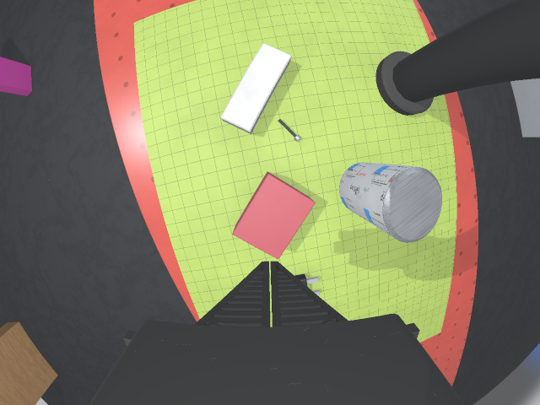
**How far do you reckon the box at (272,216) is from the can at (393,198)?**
12.5 cm

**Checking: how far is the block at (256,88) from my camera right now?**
23.9 cm

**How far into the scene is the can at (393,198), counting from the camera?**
16.9 cm

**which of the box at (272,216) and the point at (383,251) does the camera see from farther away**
The point at (383,251)

